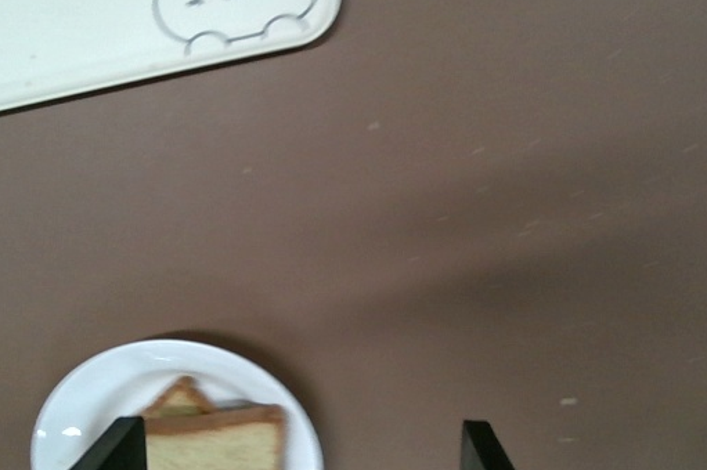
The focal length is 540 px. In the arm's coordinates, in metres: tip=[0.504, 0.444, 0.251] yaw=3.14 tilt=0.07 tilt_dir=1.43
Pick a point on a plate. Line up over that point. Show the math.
Plate: pixel (121, 380)
Spot straight below the gripper: (329, 253)
Error right in the image ≈ -0.165 m
Error up in the image ≈ -0.096 m
Image right, in the arm's axes = (cos(yaw), sin(yaw)) = (cos(3.14), sin(3.14)) = (-1.000, 0.002)
Image up, in the arm's axes = (-sin(yaw), cos(yaw)) = (-0.002, -1.000)
Move = error right × image right + error up × image up = -0.165 × (-1.000, 0.002) + (-0.096) × (-0.002, -1.000) = (0.165, 0.096) m
Target = tip + move = (0.504, 0.444) + (0.165, 0.096) = (0.669, 0.540) m
Distance to move = √(0.165² + 0.096²) = 0.191 m
Lined up before moving (within 0.02 m)? 0.191 ≥ 0.02, so no
